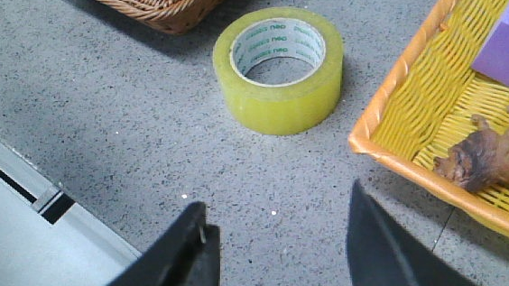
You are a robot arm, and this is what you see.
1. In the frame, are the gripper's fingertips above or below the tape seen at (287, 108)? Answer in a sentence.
The gripper's fingertips appear below the tape seen at (287, 108) in the frame.
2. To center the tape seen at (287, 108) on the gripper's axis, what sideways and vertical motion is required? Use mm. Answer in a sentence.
The sideways and vertical offset from the gripper's axis to the tape seen at (287, 108) is 8 millimetres right and 52 millimetres down.
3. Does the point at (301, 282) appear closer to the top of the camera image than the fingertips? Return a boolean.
False.
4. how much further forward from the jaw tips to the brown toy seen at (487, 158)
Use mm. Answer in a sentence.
The gripper's remaining advance to be level with the brown toy seen at (487, 158) is 177 millimetres.
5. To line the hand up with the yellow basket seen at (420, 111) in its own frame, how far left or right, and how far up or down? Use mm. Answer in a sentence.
To center the yellow basket seen at (420, 111) on the tool axis, the gripper moves 109 millimetres right and 49 millimetres down.
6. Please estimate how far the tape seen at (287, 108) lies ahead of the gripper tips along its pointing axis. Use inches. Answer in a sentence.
Along the gripper's pointing direction, the tape seen at (287, 108) lies ahead of the fingertips by 9.1 inches.
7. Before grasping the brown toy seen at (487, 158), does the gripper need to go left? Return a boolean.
False
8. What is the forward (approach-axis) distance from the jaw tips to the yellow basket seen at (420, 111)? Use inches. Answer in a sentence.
The along-axis distance from the fingertips to the yellow basket seen at (420, 111) works out to 8.7 inches.
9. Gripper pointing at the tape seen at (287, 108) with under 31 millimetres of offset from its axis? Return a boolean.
False
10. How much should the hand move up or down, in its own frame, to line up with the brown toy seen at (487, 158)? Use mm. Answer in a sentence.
In gripper coordinates, the vertical correction needed to align with the brown toy seen at (487, 158) is 67 millimetres down.
